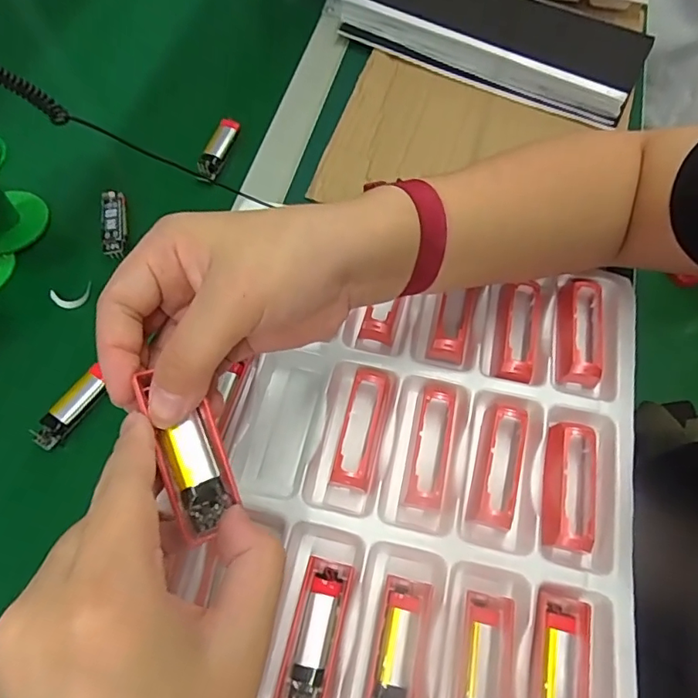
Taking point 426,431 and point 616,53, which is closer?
point 426,431

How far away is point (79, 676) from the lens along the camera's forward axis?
13.8 cm

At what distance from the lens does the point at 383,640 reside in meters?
0.295

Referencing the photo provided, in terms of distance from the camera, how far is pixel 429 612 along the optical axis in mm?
300

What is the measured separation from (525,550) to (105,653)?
248 millimetres

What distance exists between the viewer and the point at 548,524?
1.068ft

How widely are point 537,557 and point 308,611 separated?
0.457 feet

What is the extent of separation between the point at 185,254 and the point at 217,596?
0.463 ft

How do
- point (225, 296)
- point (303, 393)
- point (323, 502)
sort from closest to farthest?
point (225, 296)
point (323, 502)
point (303, 393)

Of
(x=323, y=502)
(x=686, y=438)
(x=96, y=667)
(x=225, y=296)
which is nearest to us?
(x=96, y=667)

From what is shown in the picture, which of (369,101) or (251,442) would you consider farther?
(369,101)

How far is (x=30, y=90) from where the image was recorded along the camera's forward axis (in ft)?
0.805

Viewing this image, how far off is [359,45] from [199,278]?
1.371ft

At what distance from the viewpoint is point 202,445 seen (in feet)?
0.749

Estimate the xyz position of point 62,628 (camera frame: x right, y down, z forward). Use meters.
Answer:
(-0.077, 0.075, 0.139)

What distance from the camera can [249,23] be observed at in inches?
47.68

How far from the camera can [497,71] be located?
49.5 cm

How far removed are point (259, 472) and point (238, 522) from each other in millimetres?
136

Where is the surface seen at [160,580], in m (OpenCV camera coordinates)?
(-0.058, 0.071, 0.159)

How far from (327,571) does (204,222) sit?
21.3 centimetres

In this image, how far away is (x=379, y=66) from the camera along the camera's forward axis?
1.665ft

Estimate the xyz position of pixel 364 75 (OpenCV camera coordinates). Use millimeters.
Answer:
(14, -262, 495)

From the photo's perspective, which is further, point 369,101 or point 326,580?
point 369,101
